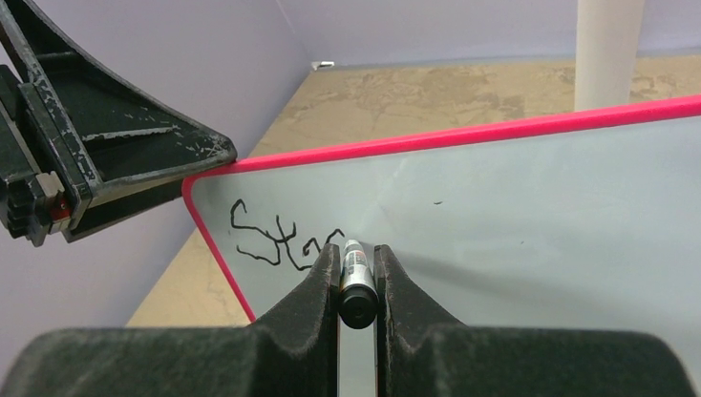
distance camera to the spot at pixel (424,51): 72.9 cm.
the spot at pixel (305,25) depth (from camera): 81.6 cm.
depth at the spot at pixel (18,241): 50.4 cm.
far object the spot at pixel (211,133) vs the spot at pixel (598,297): The spot at pixel (211,133).
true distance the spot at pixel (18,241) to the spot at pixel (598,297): 60.4 cm.
